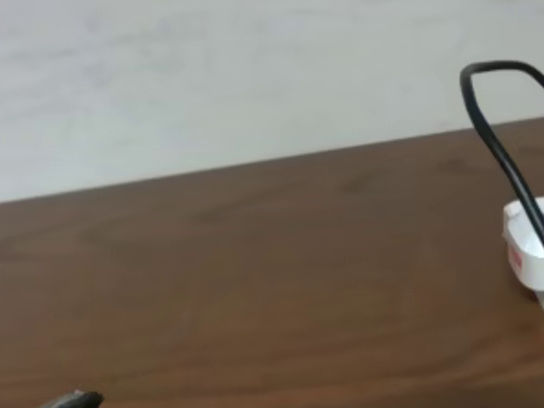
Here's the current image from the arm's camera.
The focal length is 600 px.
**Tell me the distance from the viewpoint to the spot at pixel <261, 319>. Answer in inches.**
15.8

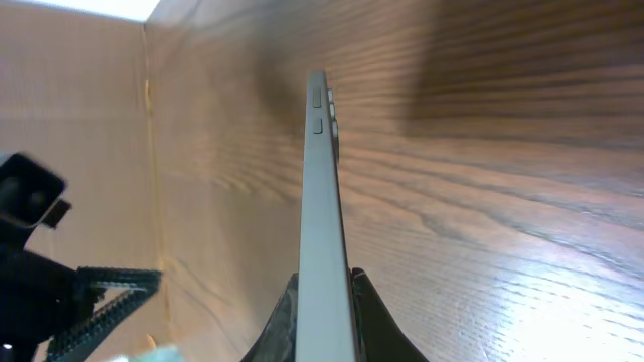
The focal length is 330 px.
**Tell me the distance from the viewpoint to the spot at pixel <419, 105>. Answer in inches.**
8.1

